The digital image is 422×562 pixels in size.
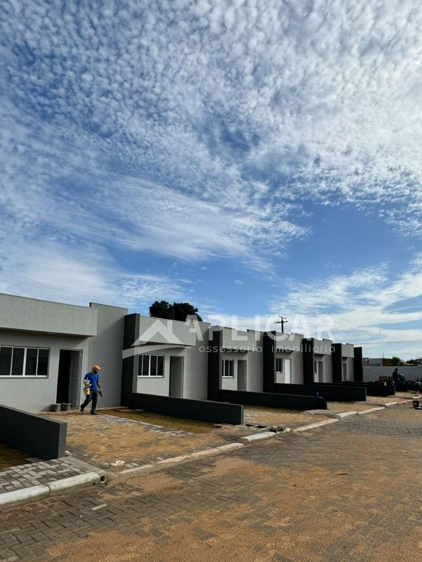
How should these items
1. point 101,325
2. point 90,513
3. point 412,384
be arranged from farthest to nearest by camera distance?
point 412,384 > point 101,325 > point 90,513

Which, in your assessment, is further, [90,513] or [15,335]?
[15,335]

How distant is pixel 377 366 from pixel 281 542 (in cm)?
4144

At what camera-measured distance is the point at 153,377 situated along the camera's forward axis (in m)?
16.9

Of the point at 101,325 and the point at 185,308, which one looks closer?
the point at 101,325

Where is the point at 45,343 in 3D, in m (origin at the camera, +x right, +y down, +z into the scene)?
(-6.12, 2.48, 14.00)

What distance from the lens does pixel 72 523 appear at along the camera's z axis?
14.4 feet

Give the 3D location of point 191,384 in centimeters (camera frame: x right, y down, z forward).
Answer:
(-99, 533, 1829)

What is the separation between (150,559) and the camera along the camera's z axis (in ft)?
11.2

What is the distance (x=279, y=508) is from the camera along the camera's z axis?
15.3ft

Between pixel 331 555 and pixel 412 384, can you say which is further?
pixel 412 384

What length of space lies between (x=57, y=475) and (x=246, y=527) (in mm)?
3654

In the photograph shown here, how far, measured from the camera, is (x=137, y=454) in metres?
7.76

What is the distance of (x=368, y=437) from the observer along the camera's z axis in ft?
32.5

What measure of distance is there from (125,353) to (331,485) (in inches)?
471

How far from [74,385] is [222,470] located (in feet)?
32.7

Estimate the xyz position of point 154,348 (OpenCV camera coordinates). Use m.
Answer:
(-2.56, 3.27, 17.09)

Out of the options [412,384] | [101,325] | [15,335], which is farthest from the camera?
[412,384]

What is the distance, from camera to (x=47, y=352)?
14003 mm

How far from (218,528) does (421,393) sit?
96.8ft

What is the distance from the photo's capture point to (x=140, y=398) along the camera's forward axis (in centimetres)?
1511

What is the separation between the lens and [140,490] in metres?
5.62

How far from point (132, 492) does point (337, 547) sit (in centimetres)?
331
